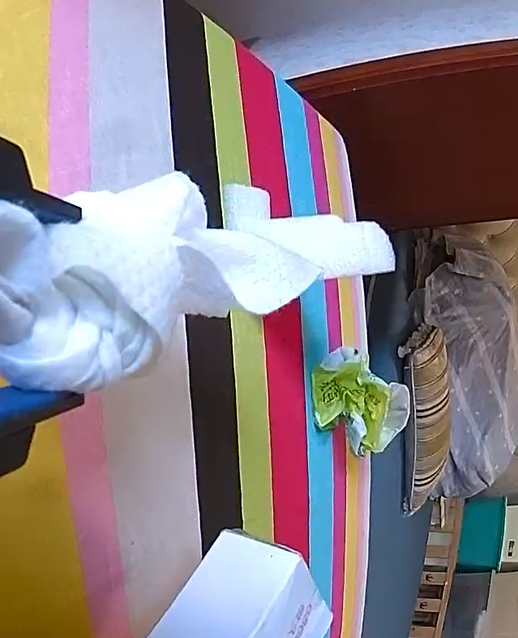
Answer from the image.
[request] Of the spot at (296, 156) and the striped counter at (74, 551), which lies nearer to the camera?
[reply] The striped counter at (74, 551)
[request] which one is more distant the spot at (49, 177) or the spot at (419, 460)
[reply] The spot at (419, 460)
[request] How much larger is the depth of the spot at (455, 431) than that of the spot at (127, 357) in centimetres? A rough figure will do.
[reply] 181 centimeters
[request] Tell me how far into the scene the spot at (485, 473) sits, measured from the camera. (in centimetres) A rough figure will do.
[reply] 207 centimeters
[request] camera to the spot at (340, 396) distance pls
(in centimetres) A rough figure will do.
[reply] 40 centimeters
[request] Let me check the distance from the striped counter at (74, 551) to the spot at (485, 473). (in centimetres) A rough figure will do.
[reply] 229 centimeters
